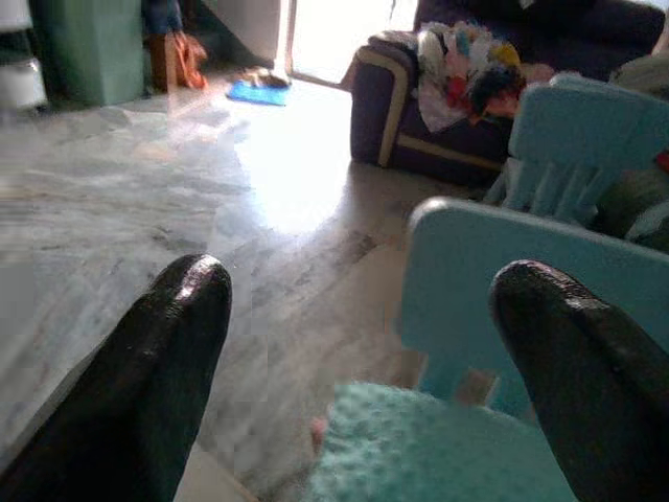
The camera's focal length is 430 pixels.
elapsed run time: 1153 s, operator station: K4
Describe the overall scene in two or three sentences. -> This is an indoor room with a shiny, marble-patterned floor lit by bright light from a doorway at the back. Plastic chairs stand on the right, and a dark upholstered seat behind them is piled with colorful fabric. Two dark gripper fingers reach in from the bottom of the view.
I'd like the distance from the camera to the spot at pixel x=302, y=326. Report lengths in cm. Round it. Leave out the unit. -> 119
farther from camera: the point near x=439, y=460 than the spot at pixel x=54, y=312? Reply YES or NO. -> NO
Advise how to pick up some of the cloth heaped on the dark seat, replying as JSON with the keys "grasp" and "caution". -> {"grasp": "pinch a loose fold at the top of the heap and lift slowly", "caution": "other pieces may be tangled and come along"}
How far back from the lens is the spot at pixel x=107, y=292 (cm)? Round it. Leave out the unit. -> 117
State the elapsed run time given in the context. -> The elapsed run time is 1153 s.
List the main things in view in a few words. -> Chairs, dark sofa, cloth pile, blue mat, green container, gripper fingers
